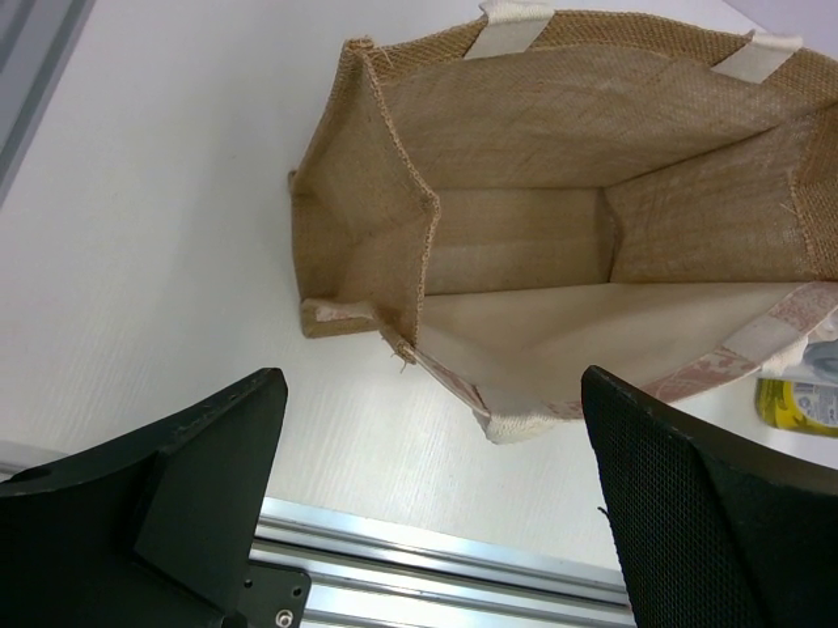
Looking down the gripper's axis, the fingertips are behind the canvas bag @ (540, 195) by 13.9 inches.
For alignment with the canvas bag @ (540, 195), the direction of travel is right.
